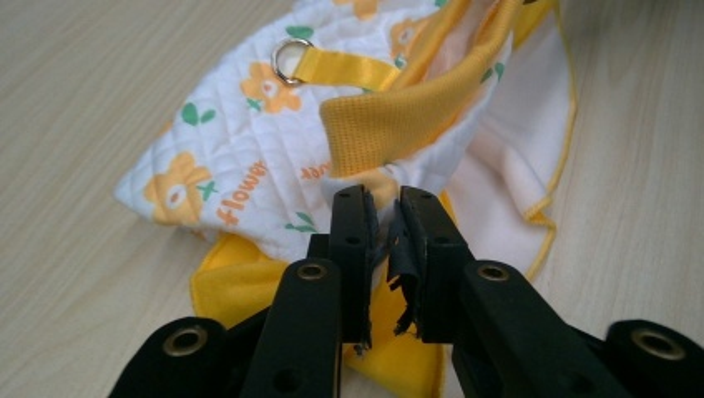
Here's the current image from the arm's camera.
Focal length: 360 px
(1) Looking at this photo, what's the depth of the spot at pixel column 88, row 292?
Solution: 165 millimeters
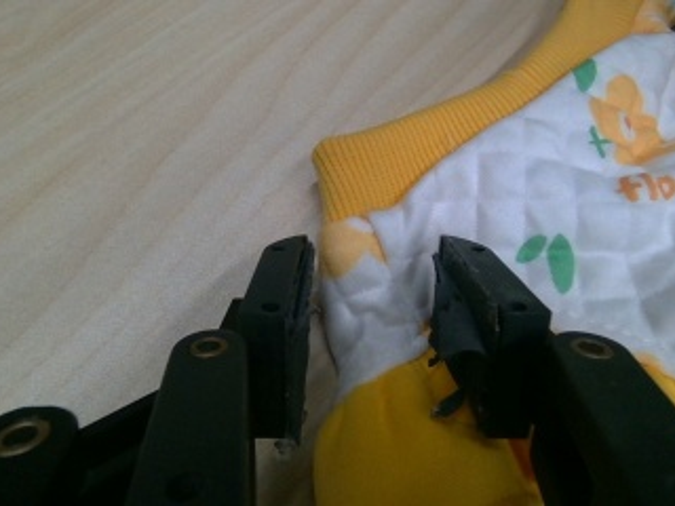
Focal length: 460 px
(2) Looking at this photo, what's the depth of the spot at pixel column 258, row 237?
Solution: 119 millimeters
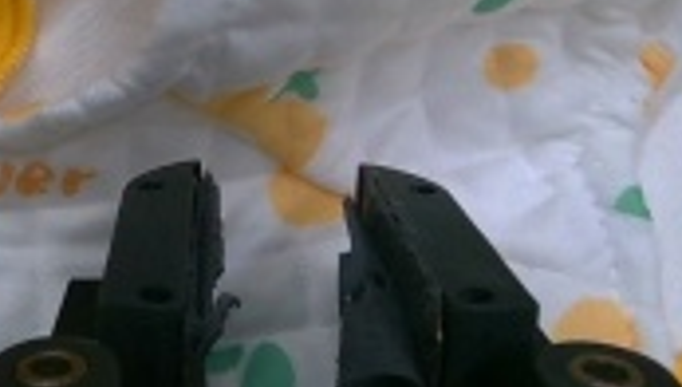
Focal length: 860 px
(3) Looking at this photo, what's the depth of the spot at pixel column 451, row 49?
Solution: 119 millimeters
